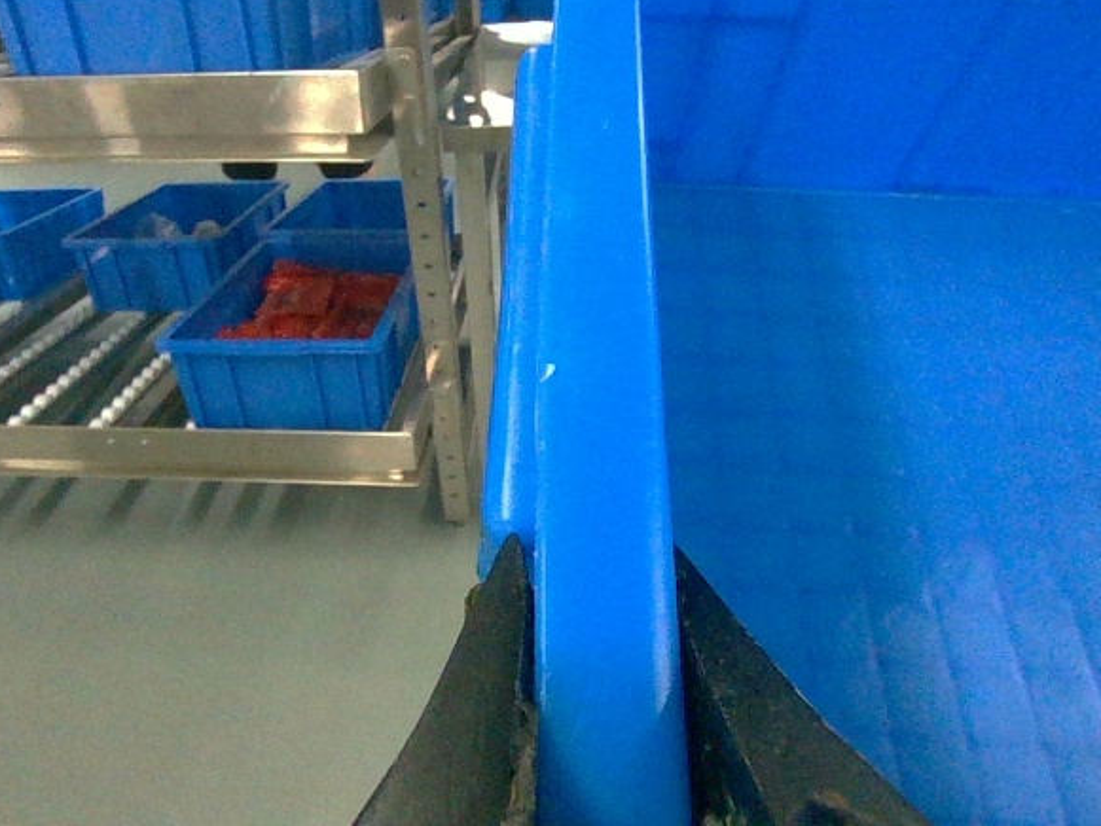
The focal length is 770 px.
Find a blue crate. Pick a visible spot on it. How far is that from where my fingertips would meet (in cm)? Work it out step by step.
Where the fingertips would meet: pixel (578, 559), depth ≈ 10.0 cm
Blue crate: pixel (135, 275), depth ≈ 155.6 cm
Ahead = object depth − fingertip depth = 155.6 − 10.0 = 145.6 cm
Right of the fingertips ≈ -77.5 cm
Down from the fingertips ≈ -24.9 cm
Total distance = √(ahead² + right² + down²) = √(145.6² + (-77.5)² + (-24.9)²) = 166.8 cm
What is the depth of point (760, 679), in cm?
7.2
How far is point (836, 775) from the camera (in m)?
0.063
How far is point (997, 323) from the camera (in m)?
0.293
